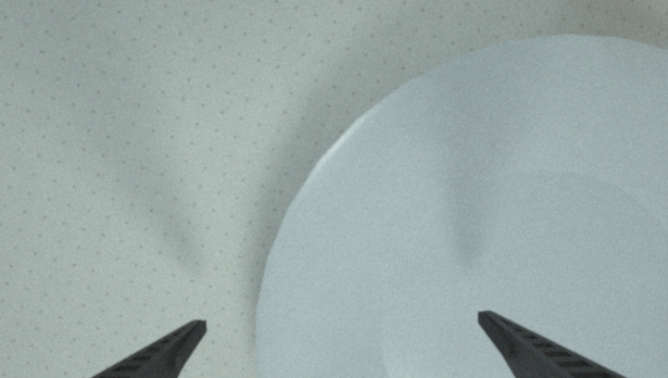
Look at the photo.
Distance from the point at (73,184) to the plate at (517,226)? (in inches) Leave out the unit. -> 7.3
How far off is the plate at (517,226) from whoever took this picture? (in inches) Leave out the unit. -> 6.4
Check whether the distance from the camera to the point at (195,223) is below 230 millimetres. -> yes
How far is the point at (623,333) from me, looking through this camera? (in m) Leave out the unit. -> 0.170
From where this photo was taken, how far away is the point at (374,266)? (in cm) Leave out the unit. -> 16.1
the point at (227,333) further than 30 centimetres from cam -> no
